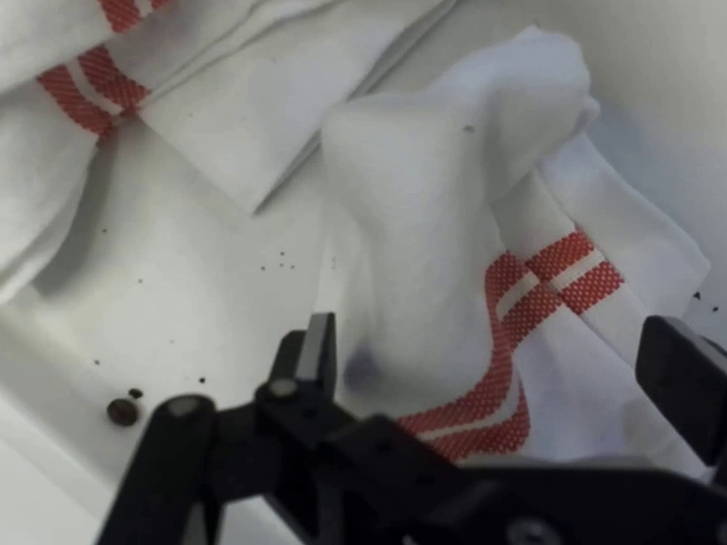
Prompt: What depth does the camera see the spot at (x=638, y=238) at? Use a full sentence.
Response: The spot at (x=638, y=238) lies at roughly 6.8 in from the camera.

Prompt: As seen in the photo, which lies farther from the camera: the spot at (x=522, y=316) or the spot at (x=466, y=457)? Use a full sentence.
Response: Seen from the camera, of the spot at (x=522, y=316) and the spot at (x=466, y=457) the further one is the spot at (x=522, y=316).

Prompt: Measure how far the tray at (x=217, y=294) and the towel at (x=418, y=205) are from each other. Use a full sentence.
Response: In the real scene, the tray at (x=217, y=294) and the towel at (x=418, y=205) are separated by 3.8 in, point to point.

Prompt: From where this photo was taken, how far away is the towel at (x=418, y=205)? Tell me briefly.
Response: The towel at (x=418, y=205) is at a depth of 5.1 in.

